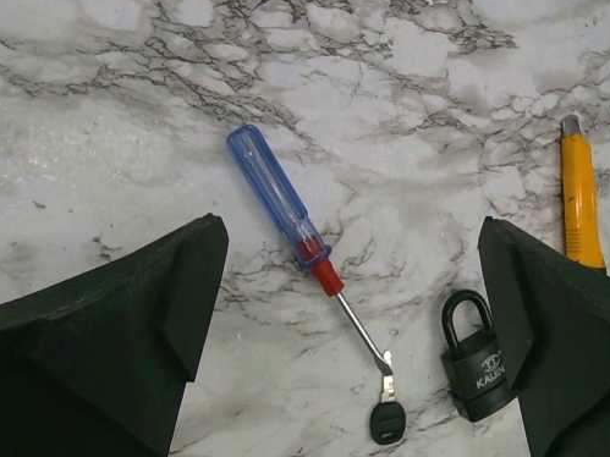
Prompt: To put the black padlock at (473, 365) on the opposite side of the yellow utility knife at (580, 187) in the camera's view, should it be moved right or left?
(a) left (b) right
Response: b

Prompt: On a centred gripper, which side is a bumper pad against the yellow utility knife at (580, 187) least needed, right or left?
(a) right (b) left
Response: b

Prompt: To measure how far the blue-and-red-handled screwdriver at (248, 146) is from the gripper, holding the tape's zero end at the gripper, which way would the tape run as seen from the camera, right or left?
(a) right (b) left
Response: b

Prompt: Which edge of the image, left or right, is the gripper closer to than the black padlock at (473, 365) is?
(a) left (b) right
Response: a

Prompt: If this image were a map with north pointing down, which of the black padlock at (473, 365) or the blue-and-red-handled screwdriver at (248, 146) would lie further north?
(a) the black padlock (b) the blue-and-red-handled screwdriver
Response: a

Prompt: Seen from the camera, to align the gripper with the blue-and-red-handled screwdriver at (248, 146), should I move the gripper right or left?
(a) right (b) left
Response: b

